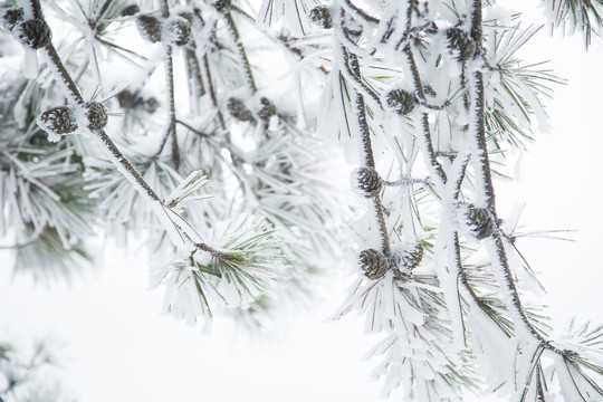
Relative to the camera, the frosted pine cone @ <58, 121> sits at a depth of 62 centimetres.
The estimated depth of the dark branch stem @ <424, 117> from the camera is 56 centimetres.
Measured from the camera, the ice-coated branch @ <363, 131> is 64 centimetres away.
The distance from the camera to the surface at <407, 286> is 66 centimetres.
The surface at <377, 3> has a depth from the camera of 65 centimetres.
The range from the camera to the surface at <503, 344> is 58 centimetres.
